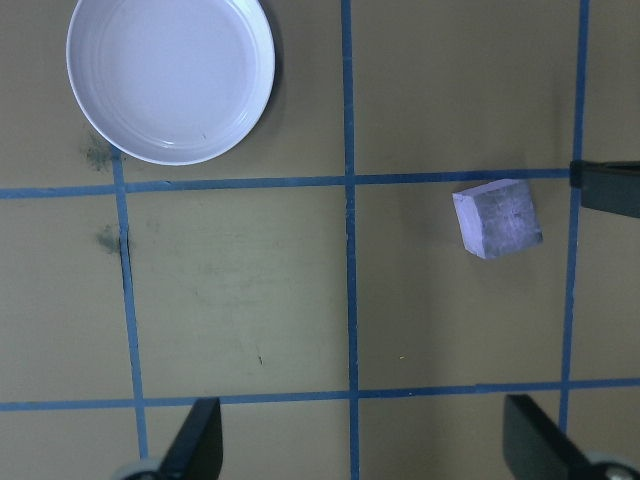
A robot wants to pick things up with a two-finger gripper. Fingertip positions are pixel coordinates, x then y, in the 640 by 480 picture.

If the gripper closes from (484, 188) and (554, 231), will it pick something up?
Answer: No

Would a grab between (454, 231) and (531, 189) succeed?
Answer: Yes

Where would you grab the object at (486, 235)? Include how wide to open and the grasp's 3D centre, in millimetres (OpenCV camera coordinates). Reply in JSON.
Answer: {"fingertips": [[454, 228], [535, 204]], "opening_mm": 85, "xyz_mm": [171, -21, 468]}

